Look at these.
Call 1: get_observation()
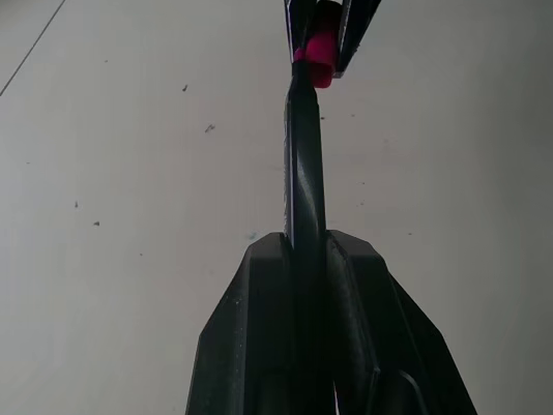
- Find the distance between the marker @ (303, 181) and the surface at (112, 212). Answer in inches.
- 4.8 inches
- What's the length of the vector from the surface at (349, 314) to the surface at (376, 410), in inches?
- 0.6 inches
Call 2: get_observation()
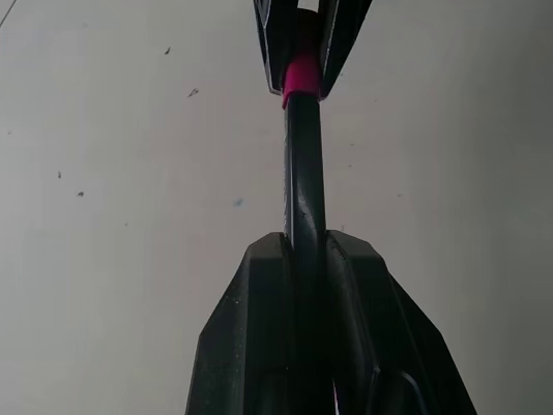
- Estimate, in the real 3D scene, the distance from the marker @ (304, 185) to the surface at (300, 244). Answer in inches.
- 0.6 inches
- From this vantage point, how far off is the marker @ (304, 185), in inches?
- 3.7 inches
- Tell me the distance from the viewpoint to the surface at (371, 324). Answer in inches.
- 2.5 inches
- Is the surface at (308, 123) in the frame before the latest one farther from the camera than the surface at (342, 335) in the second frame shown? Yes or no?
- yes
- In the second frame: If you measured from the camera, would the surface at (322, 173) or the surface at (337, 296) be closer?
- the surface at (337, 296)
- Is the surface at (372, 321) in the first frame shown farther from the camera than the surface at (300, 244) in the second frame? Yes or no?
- no
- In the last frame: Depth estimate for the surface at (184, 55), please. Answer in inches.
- 8.3 inches
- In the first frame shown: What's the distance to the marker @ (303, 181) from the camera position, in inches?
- 3.8 inches
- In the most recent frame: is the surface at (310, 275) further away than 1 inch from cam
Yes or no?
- yes
